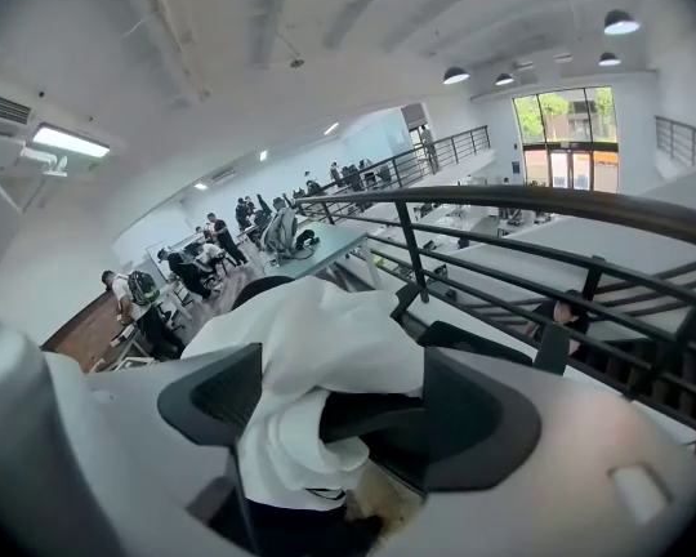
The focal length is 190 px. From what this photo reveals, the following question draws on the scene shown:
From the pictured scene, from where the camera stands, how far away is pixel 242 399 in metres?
0.069

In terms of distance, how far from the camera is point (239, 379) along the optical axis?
0.066m

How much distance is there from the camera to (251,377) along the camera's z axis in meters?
0.075

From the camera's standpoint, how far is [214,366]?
0.056 meters

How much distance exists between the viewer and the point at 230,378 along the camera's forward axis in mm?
61

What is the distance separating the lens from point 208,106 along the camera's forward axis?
1.826 m
